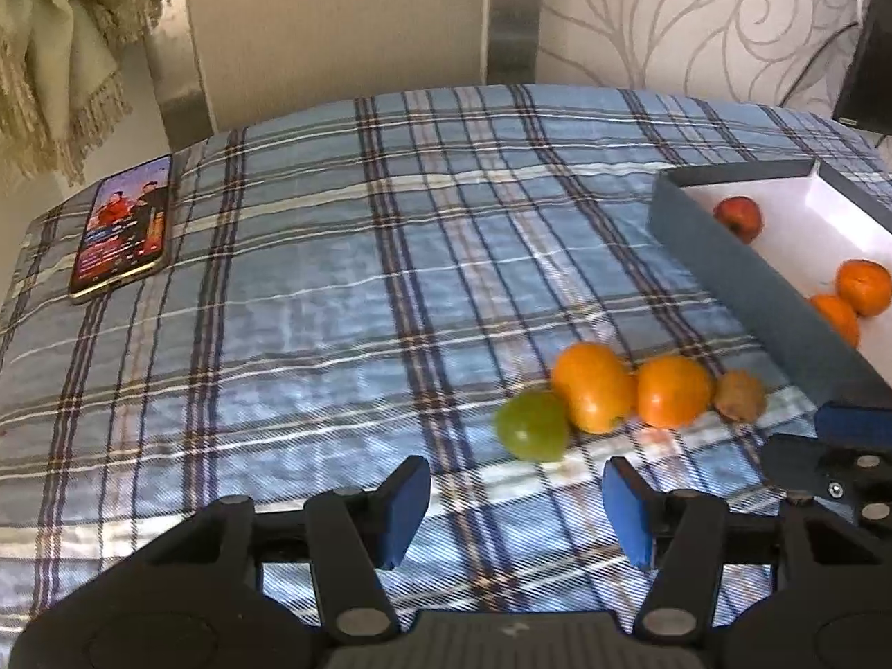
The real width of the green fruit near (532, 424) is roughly 2.7 cm.
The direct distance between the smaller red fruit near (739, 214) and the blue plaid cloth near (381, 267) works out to 21.2 cm.
